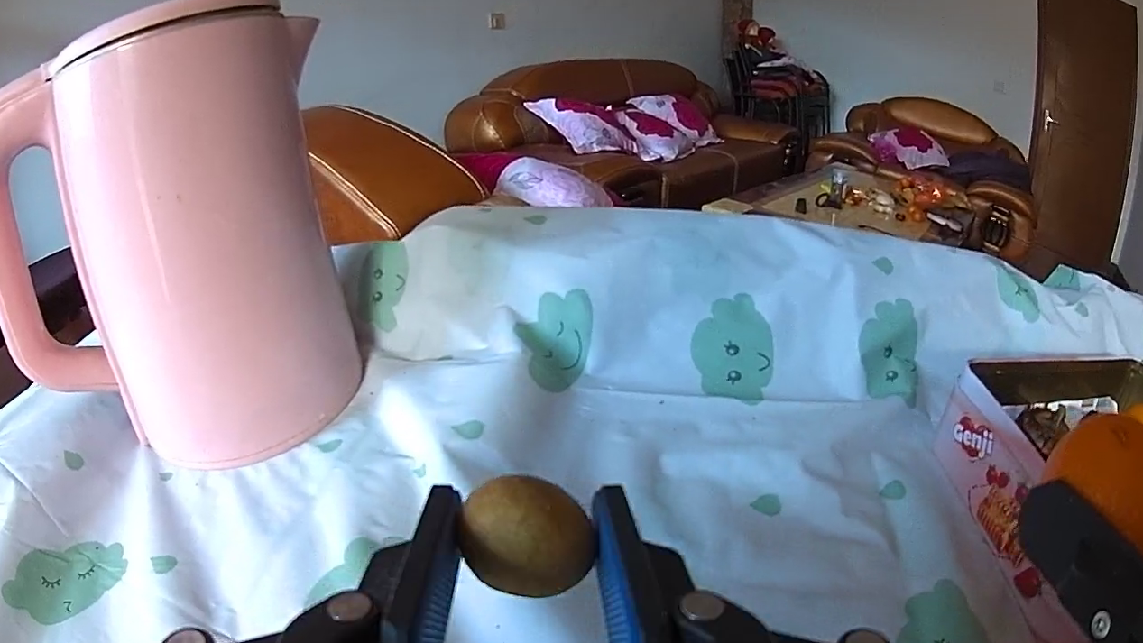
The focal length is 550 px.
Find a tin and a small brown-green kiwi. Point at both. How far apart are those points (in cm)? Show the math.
Tin: pixel (984, 442), depth ≈ 17.6 cm
Small brown-green kiwi: pixel (526, 537), depth ≈ 10.3 cm
Gap in the image plane ≈ 19.9 cm
Depth gap = 17.6 - 10.3 = 7.3 cm
Distance = sqrt(gap in the image plane^2 + depth gap^2) = sqrt(19.9^2 + 7.3^2) = 21.2 cm
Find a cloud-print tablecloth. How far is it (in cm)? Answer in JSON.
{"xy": [632, 397], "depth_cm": 26.9}
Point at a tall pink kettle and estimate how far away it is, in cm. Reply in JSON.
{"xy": [190, 234], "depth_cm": 19.6}
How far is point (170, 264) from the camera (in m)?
0.197
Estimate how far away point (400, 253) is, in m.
0.322
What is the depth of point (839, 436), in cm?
22.5
